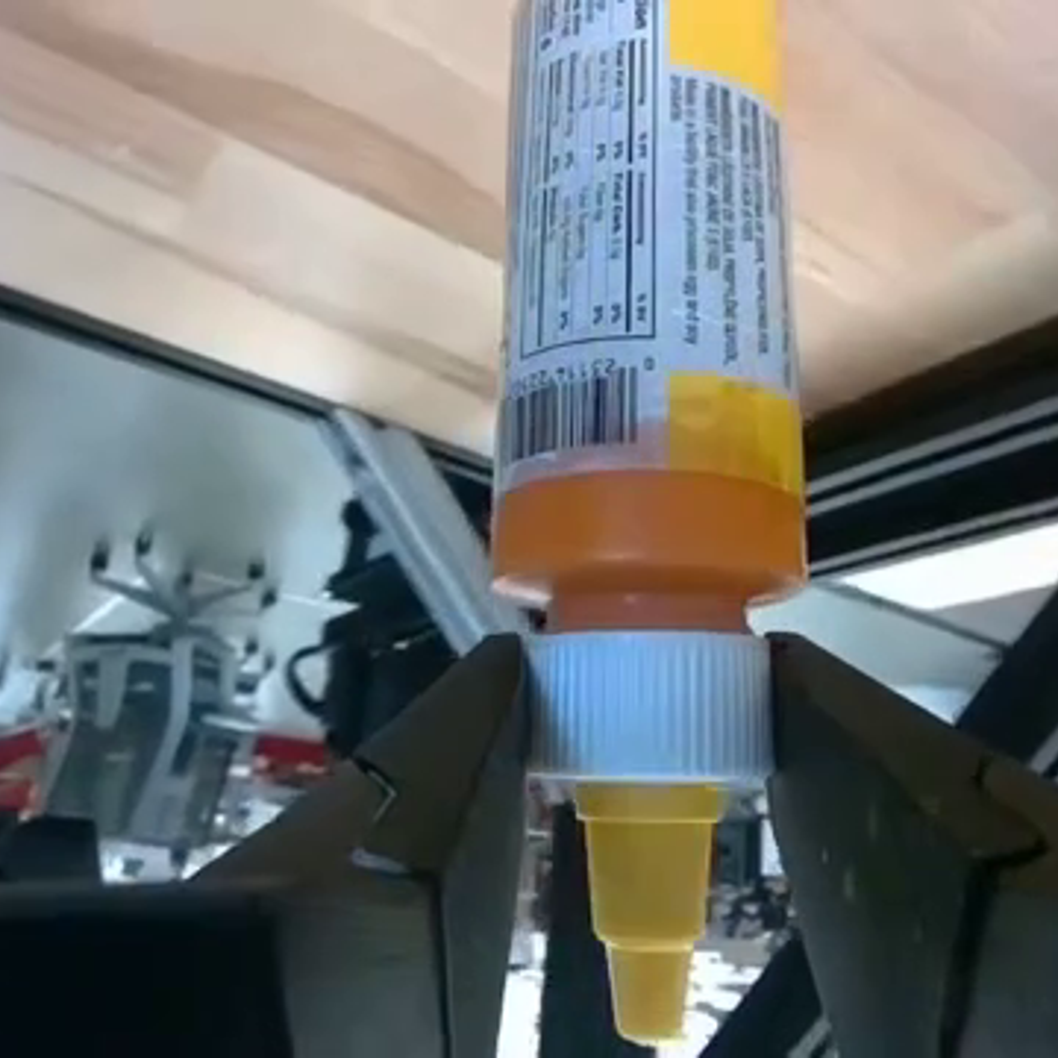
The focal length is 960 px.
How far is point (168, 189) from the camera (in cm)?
20.6
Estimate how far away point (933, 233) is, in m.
0.199
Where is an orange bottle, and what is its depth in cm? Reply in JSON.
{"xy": [650, 268], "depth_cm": 10.2}
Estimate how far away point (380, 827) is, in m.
0.064
